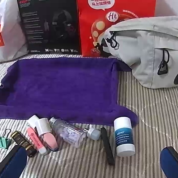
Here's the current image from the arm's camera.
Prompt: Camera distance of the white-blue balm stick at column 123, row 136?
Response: 291 mm

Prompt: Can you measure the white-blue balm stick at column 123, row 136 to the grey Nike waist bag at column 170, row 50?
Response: 237 mm

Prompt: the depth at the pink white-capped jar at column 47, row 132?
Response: 298 mm

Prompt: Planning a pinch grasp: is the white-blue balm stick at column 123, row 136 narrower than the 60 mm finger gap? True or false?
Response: true

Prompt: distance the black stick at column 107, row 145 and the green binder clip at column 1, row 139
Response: 241 mm

